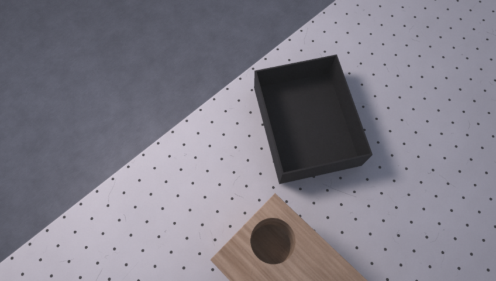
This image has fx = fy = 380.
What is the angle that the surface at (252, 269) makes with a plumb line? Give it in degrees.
90

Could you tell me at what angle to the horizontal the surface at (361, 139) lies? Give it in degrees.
90

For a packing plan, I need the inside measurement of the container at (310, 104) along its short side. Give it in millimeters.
82

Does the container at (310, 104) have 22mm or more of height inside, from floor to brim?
yes

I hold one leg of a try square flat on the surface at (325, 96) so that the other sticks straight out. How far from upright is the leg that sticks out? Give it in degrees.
0

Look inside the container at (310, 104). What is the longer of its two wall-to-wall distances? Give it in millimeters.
106

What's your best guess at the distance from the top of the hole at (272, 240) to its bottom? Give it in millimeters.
36

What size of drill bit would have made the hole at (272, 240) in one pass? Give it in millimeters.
34

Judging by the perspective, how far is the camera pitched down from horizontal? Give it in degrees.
70

